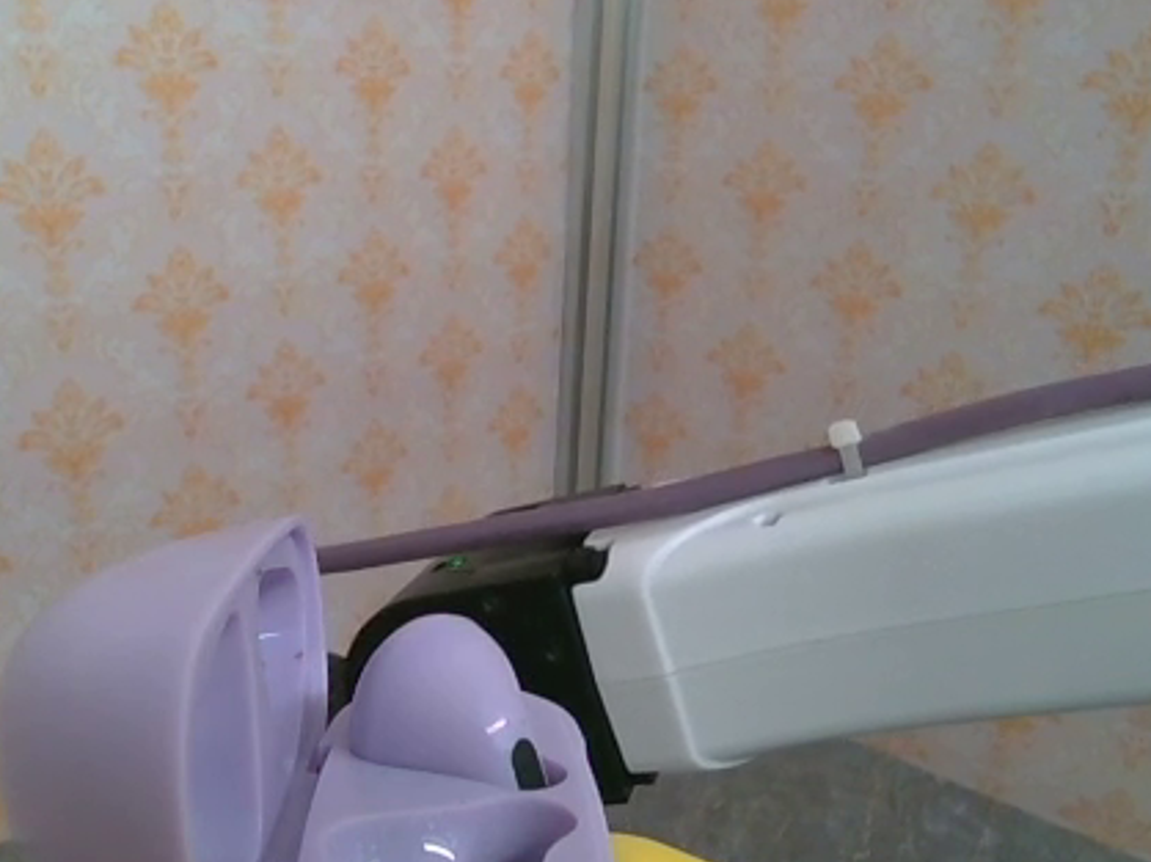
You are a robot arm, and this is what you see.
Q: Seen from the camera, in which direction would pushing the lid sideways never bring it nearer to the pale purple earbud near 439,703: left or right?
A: Left.
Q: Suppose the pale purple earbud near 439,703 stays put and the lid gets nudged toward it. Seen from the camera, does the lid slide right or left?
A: Right.
